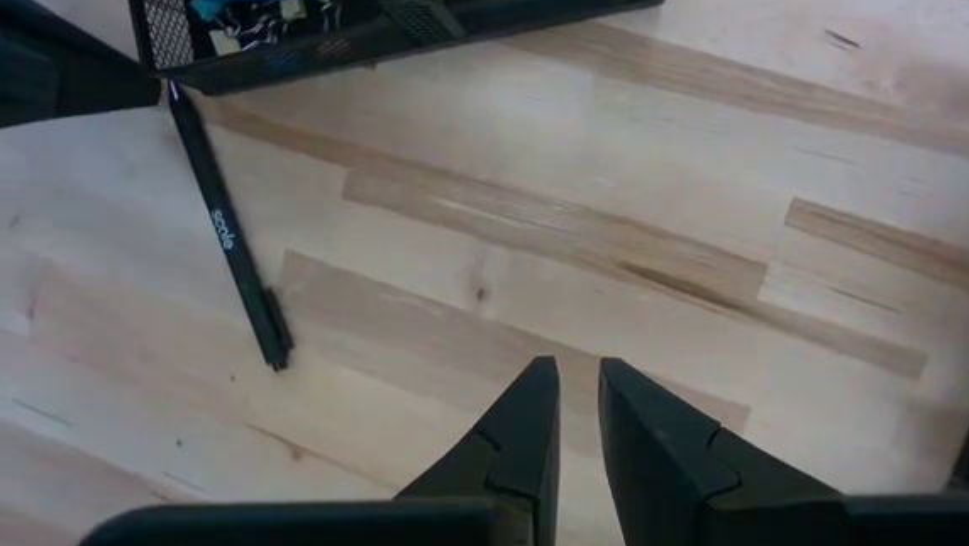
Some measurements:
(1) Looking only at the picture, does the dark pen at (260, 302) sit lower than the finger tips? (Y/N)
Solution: N.
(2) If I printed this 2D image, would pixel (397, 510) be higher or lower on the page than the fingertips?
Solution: Lower.
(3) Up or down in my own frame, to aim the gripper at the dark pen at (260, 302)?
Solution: Down.
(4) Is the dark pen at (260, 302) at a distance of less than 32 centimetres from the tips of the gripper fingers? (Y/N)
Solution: Y.
